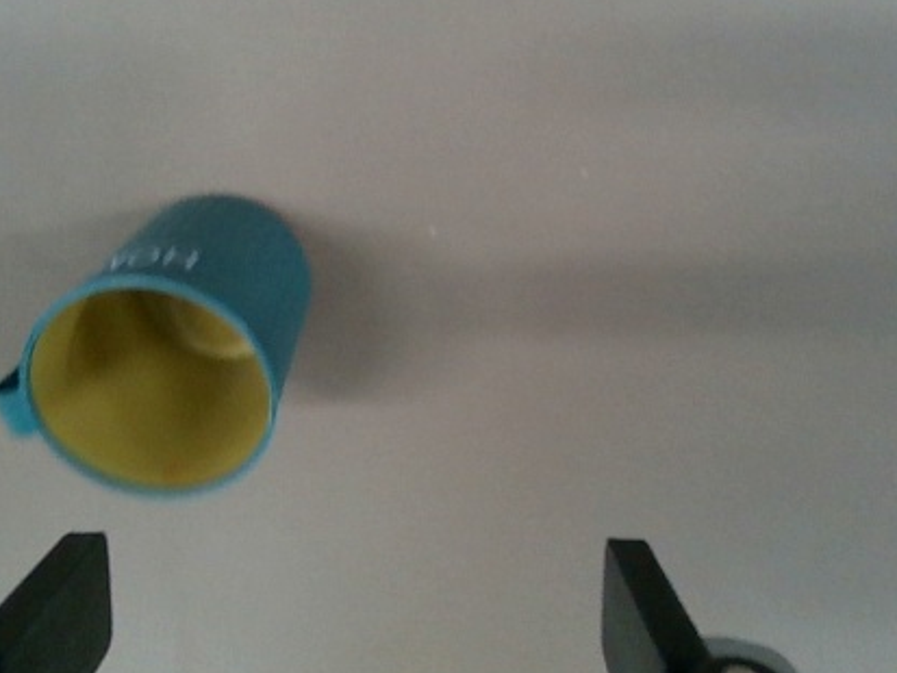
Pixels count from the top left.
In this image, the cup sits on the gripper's left.
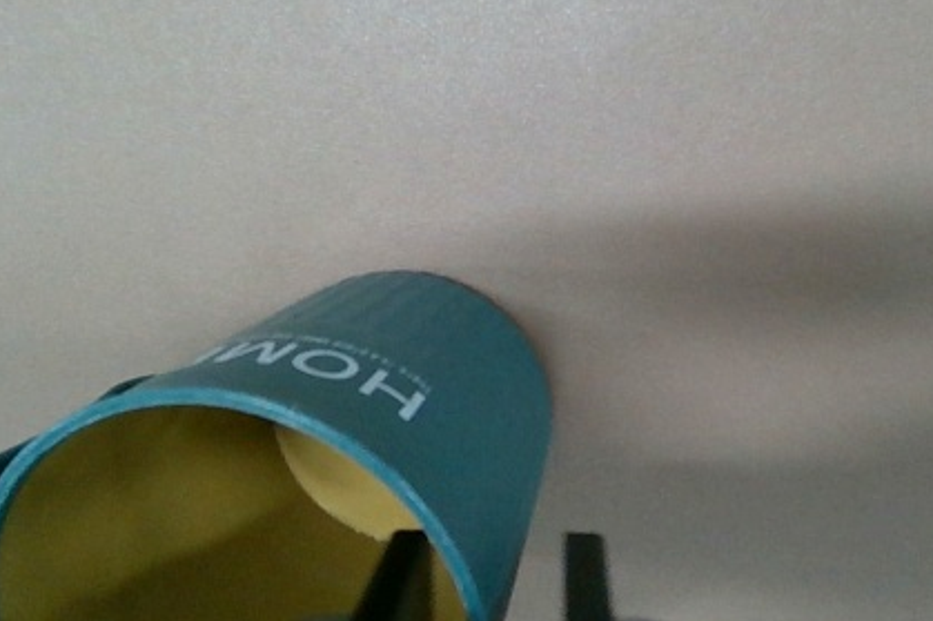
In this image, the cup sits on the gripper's left.
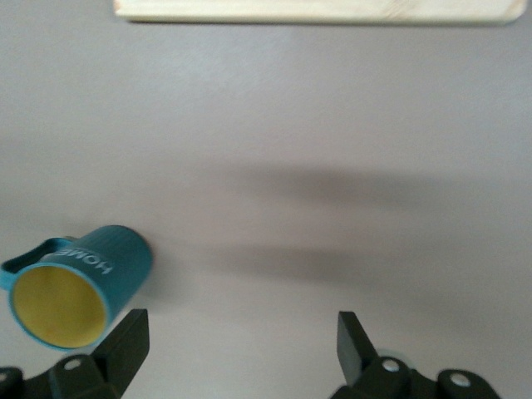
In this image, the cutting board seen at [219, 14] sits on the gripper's left.
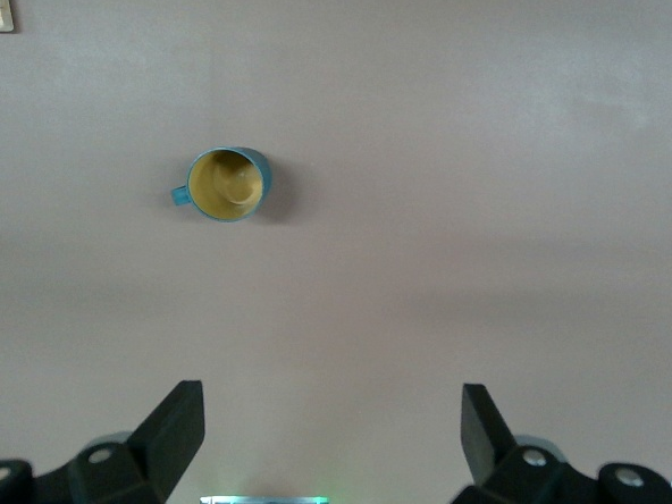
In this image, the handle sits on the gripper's left.
